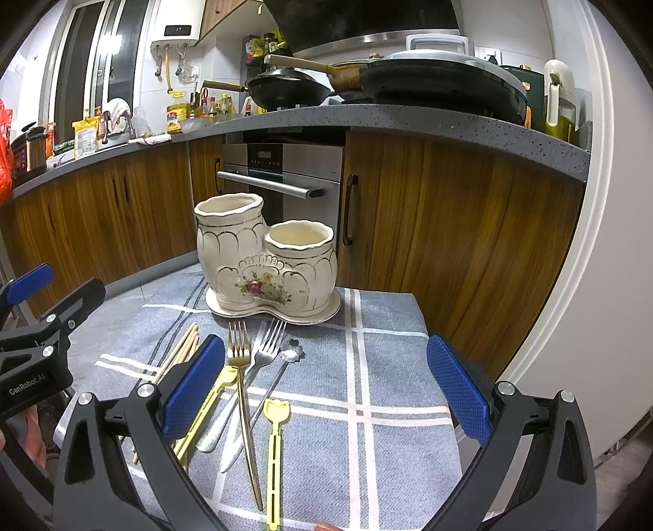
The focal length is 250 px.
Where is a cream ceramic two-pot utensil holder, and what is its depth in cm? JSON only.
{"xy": [263, 261], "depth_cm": 27.5}
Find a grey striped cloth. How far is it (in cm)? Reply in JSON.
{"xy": [392, 359], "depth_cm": 27.6}
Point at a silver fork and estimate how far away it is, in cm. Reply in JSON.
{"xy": [267, 347], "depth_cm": 28.6}
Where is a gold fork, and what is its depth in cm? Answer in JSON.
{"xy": [240, 367], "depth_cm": 25.4}
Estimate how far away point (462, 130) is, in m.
0.273
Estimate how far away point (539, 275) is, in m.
0.273
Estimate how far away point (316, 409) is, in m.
0.218
